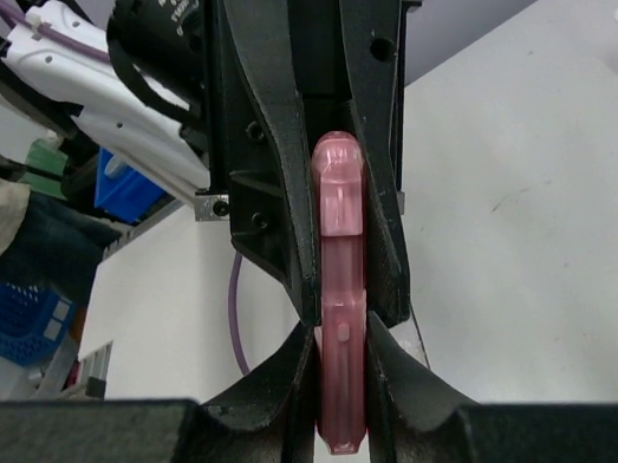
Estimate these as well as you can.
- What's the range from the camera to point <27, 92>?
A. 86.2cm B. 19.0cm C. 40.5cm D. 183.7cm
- C
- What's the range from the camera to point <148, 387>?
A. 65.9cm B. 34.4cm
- A
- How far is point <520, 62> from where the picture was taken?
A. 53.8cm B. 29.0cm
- A
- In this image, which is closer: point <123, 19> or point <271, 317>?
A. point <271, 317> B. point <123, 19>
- B
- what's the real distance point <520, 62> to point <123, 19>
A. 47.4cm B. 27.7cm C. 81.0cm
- A
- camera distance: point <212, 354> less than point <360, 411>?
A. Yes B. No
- B
